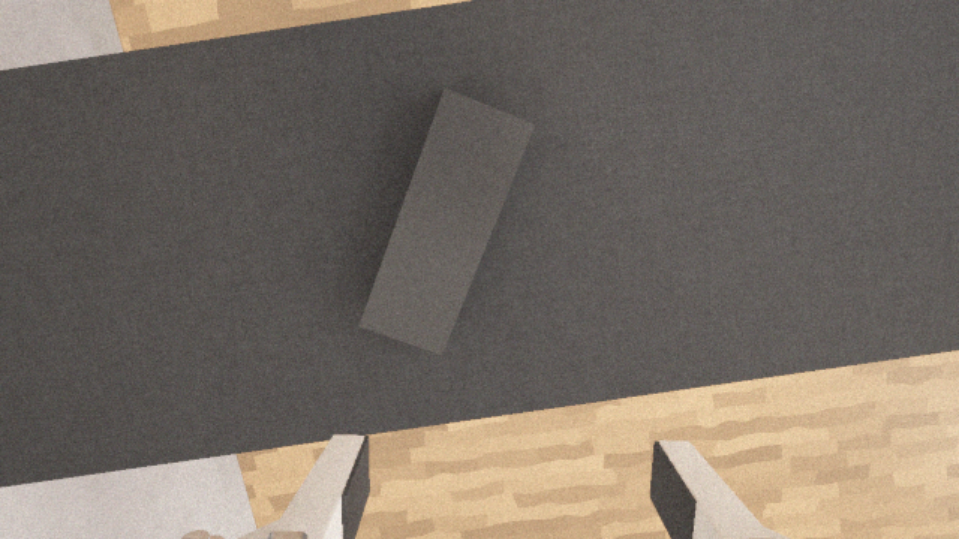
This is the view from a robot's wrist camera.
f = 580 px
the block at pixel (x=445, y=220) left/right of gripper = left
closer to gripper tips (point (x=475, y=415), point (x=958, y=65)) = point (x=475, y=415)
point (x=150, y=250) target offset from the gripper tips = left: 7.8 inches, up: 0.8 inches, forward: 8.2 inches
